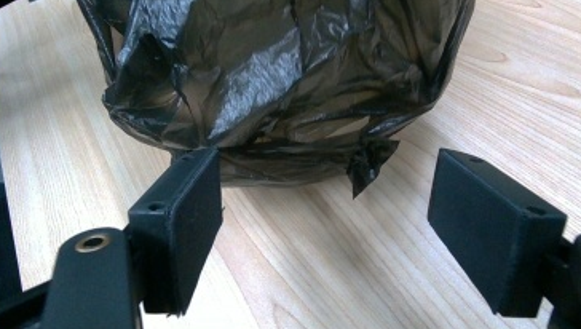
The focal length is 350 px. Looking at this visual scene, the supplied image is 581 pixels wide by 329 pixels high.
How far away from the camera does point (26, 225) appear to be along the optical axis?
252 mm

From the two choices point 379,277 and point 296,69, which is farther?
point 379,277

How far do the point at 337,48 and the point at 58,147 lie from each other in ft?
0.93

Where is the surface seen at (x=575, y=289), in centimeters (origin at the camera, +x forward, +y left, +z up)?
(6.3, -5.2, -2.3)

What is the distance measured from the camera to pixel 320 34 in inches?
4.01

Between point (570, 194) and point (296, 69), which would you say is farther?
point (570, 194)

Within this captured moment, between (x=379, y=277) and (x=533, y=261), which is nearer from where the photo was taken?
(x=533, y=261)

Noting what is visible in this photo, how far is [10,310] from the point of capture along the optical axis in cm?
6.1

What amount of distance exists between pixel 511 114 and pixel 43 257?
32.1 cm

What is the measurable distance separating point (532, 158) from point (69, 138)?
0.34m

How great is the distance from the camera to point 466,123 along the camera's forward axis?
220 millimetres

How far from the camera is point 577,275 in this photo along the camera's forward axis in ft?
0.20

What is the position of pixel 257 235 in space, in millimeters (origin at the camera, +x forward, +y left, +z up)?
(210, 20, -43)

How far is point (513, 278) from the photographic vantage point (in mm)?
73

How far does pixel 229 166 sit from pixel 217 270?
0.289 ft

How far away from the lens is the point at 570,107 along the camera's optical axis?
210mm

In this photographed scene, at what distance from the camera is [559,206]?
0.18 meters
